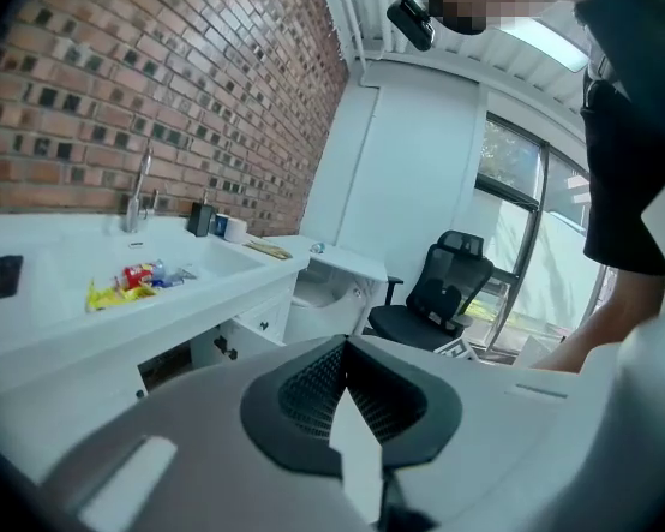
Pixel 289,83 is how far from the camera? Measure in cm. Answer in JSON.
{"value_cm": 77.6}
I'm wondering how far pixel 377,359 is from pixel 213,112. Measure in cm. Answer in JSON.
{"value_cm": 95.3}
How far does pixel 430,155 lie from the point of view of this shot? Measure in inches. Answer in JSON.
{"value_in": 49.8}
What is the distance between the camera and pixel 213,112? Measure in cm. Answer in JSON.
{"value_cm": 52.4}
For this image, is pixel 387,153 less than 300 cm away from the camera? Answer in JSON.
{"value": true}
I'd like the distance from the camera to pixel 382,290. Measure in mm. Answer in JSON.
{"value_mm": 1469}
